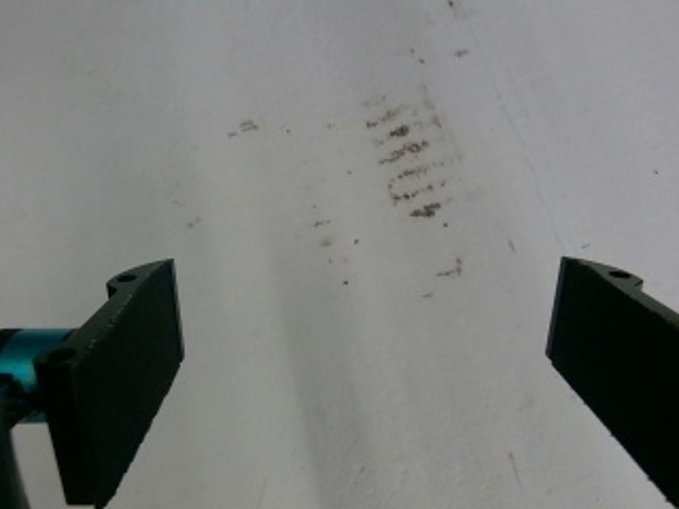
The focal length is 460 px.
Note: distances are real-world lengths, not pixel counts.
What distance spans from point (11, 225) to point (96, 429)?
0.207 metres

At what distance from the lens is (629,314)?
8.0cm

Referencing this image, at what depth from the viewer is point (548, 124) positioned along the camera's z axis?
0.255 metres

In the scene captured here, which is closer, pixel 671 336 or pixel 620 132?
pixel 671 336

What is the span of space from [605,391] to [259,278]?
0.546 feet

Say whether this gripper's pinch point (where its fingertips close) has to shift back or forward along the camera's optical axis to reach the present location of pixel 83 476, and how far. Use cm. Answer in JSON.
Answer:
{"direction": "back", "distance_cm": 5.0}

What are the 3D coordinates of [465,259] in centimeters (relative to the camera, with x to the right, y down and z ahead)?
(6.4, 0.3, 23.8)

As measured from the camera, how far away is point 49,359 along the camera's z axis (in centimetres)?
6.1

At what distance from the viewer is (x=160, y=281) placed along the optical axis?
9.3 cm

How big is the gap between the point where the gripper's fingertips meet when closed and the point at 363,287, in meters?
0.118

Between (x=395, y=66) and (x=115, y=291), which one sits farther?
(x=395, y=66)

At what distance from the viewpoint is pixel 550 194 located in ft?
0.814

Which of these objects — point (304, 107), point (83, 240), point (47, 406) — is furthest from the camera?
point (304, 107)

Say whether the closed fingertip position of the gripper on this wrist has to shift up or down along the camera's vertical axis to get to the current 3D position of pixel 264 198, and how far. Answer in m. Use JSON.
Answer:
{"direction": "up", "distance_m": 0.035}

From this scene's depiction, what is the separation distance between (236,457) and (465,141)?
0.642ft

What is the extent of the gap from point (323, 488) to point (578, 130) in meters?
0.227

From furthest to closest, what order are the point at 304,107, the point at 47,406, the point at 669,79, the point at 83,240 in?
the point at 669,79 → the point at 304,107 → the point at 83,240 → the point at 47,406

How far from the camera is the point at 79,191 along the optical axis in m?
0.227

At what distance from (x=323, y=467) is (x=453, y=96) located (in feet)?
0.659

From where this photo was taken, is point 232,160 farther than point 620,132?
No

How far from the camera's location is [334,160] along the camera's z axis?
24.1cm

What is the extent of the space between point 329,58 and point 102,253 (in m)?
0.157

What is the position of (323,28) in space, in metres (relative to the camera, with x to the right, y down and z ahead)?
(-0.009, -0.125, 0.254)

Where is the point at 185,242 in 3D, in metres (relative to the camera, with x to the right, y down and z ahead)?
(-0.077, -0.006, 0.227)

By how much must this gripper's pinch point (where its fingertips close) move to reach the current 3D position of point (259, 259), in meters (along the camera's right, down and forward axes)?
(-0.043, -0.004, 0.116)

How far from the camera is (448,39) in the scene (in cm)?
25.9

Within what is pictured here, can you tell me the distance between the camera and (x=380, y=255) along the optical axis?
0.234 m
